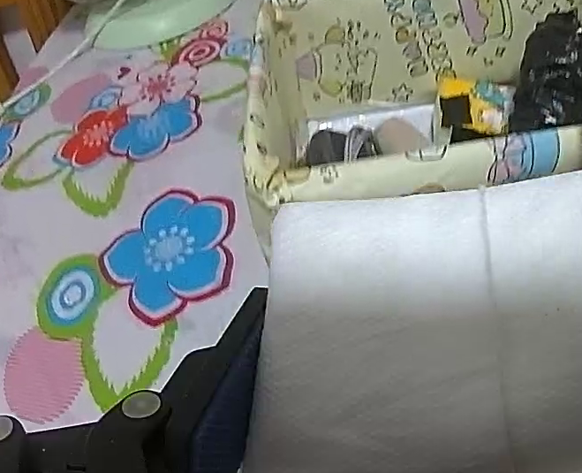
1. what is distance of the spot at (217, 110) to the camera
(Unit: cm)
39.0 centimetres
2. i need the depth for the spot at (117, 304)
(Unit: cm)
29.1 centimetres
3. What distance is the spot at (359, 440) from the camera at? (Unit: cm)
8.6 centimetres
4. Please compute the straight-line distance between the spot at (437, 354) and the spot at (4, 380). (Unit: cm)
27.1 centimetres
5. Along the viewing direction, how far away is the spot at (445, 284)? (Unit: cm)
9.4 centimetres
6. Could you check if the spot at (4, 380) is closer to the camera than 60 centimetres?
Yep
